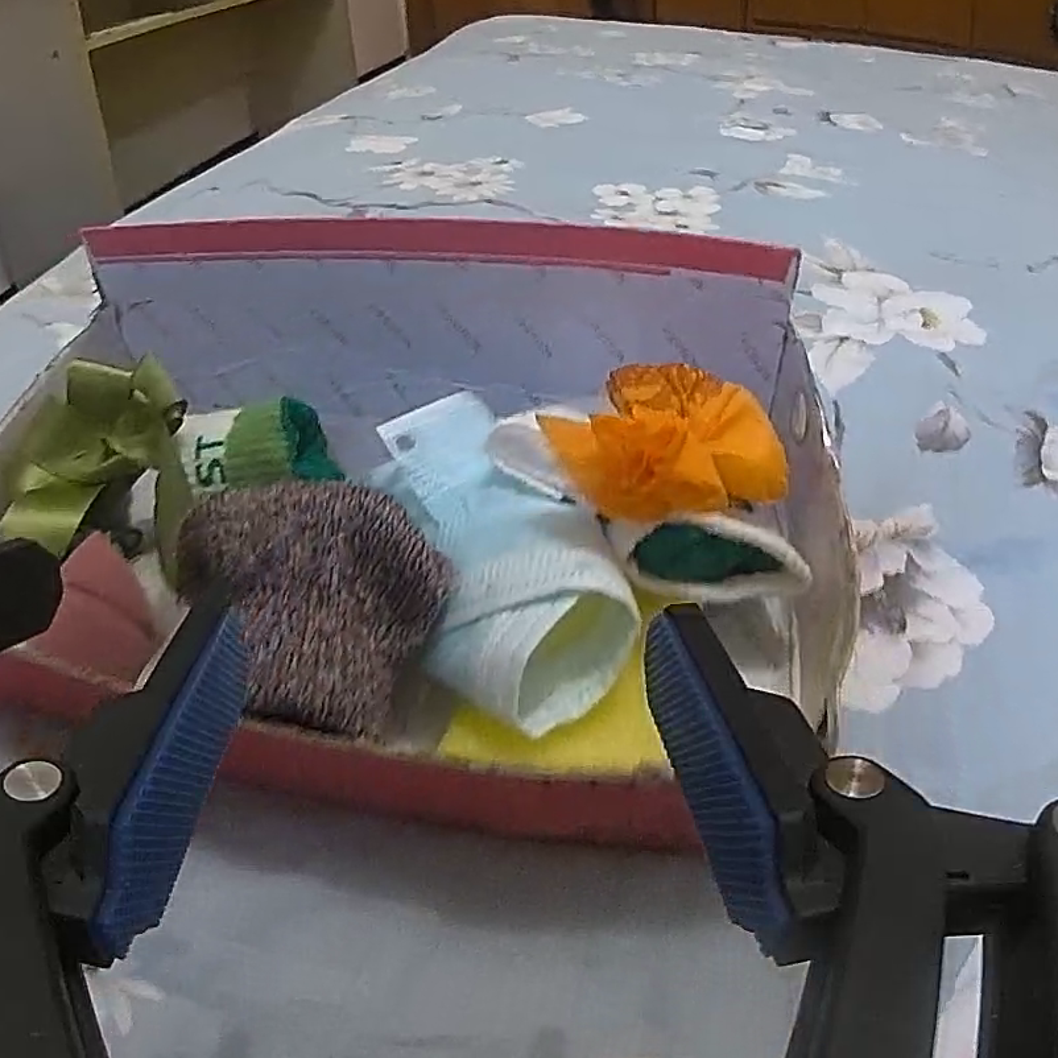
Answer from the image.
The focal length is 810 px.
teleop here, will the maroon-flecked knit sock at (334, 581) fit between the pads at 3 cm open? No
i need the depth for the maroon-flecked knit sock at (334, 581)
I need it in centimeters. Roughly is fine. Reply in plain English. From the viewpoint of this photo, the maroon-flecked knit sock at (334, 581) is 20 cm away.
